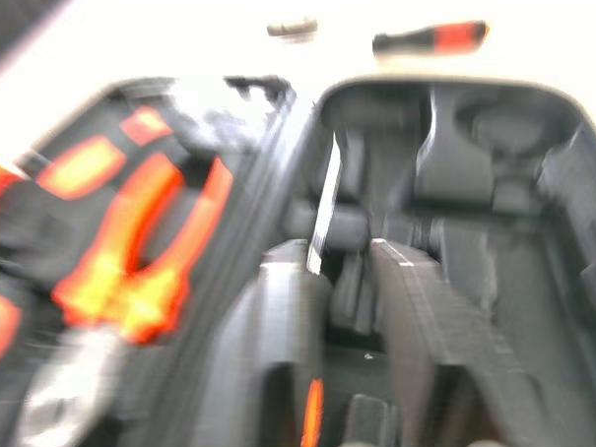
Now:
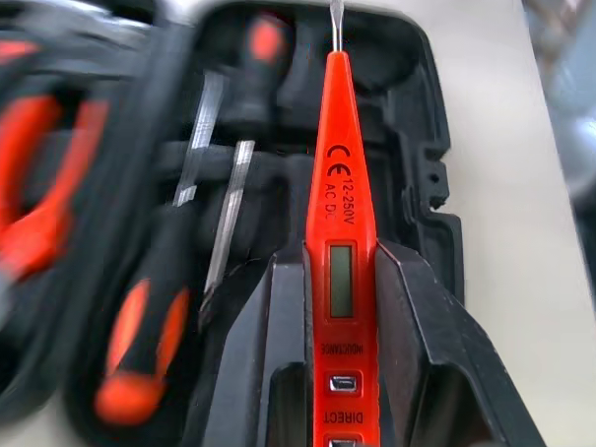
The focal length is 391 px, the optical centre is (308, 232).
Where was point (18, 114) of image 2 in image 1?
[148, 185]
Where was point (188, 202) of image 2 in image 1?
[314, 276]
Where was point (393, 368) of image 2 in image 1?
on the gripper
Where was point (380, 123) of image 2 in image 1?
[534, 192]
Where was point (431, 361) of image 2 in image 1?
on the gripper
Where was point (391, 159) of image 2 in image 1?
[554, 234]
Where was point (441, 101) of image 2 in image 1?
out of view
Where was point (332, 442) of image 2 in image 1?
out of view
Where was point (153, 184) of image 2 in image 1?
hidden
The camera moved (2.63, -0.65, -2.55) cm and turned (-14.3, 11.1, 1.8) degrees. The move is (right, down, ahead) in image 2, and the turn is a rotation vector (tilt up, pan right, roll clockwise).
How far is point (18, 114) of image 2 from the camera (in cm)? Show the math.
In image 1: (148, 185)
Lens distortion: small
With the camera's turn undone = (148, 185) rotated by (14.3, -11.1, -1.8) degrees = (32, 76)
Parallax in y = 76 − 114 = -38 px
Pixels from centre = 76 − 232 = -156 px
Depth = (focal length × move down − pixels from centre × move ahead) ÷ parallax = (391 × (-0.65) − (-156) × (-2.55)) ÷ (-38) = (-254.15 − 397.8) ÷ (-38) = -651.95 ÷ (-38) = 17.2 cm
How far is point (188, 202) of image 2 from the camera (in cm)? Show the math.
In image 1: (314, 276)
Lens distortion: small
With the camera's turn undone = (314, 276) rotated by (14.3, -11.1, -1.8) degrees = (237, 179)
Parallax in x = 237 − 188 = 49 px
Pixels from centre = 237 − 308 = -71 px
Depth = (focal length × move right − pixels from centre × move ahead) ÷ parallax = (391 × 2.63 − (-71) × (-2.55)) ÷ 49 = (1028.33 − 181.05) ÷ 49 = 847.28 ÷ 49 = 17.3 cm
